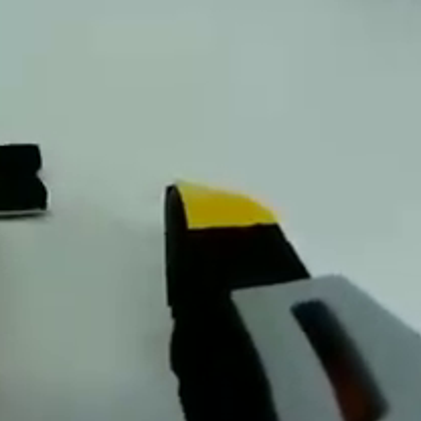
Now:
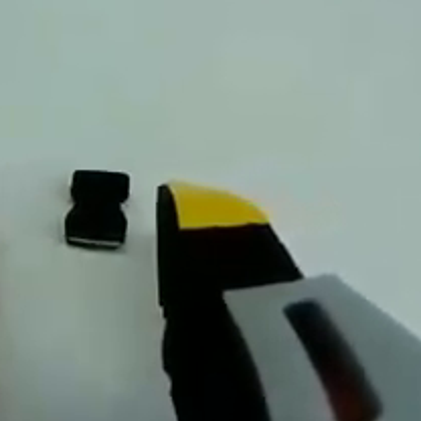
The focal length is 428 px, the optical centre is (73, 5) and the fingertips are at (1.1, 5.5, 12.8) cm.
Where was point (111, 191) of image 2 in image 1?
[25, 163]
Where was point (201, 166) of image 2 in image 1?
[121, 139]
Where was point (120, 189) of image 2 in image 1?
[32, 159]
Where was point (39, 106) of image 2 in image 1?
out of view
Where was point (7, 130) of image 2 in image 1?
out of view
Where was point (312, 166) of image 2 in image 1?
[224, 121]
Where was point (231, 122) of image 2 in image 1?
[136, 88]
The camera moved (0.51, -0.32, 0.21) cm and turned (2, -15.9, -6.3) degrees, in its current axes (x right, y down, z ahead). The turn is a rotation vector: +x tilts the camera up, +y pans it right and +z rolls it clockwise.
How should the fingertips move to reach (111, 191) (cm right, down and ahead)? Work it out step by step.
Same point in image 1: (25, 163)
Lens distortion: too large to triangulate
Depth by eye ≈ 13.7 cm
Right of the camera ≈ 1.3 cm
Down from the camera ≈ 6.4 cm
From the fingertips = (right, down, depth) − fingertips = (1.3, 6.4, 13.7) − (1.1, 5.5, 12.8) = (0.2, 0.9, 0.9) cm
Would the fingertips close on that exact spot? maybe
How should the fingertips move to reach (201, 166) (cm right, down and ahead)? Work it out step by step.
Same point in image 1: (121, 139)
Lens distortion: too large to triangulate
Depth by eye ≈ 15.9 cm
Right of the camera ≈ 5.2 cm
Down from the camera ≈ 6.5 cm
From the fingertips = (right, down, depth) − fingertips = (5.2, 6.5, 15.9) − (1.1, 5.5, 12.8) = (4.1, 1.0, 3.1) cm
Would the fingertips close on that exact spot? no
